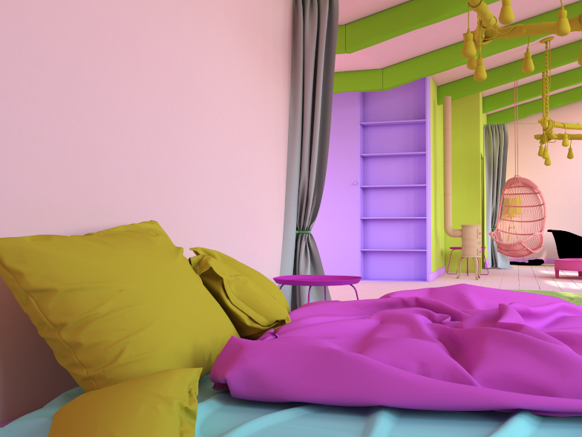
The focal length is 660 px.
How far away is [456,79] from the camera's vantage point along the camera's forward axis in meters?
10.5

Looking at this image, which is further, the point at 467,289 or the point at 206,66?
the point at 206,66

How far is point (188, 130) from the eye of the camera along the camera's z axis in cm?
365

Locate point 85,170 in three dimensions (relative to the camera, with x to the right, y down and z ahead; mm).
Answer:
(-861, -201, 2798)

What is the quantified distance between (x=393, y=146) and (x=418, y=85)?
0.97m

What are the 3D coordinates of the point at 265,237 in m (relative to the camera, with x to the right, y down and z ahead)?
(-0.18, 0.14, 4.75)

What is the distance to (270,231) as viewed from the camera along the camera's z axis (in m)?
4.85

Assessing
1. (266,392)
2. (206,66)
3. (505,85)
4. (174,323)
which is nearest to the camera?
(266,392)

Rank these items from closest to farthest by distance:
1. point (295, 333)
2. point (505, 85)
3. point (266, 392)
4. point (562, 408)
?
point (562, 408)
point (266, 392)
point (295, 333)
point (505, 85)

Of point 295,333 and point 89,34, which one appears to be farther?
point 89,34

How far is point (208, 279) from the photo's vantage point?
278 centimetres

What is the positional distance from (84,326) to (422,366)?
106cm

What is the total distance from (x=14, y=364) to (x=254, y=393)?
943 millimetres

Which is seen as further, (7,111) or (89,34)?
(89,34)

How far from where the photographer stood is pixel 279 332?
8.52 feet

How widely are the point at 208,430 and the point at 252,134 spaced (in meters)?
2.87

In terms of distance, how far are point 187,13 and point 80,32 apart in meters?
1.00

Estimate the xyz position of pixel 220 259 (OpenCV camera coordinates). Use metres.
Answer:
(-0.35, 0.20, 3.29)

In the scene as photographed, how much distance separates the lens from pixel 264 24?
4.76m

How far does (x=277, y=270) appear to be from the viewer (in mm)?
4979

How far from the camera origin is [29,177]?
8.14 feet

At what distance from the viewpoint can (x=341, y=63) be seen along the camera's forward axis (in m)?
8.57

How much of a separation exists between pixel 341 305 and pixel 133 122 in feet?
4.26
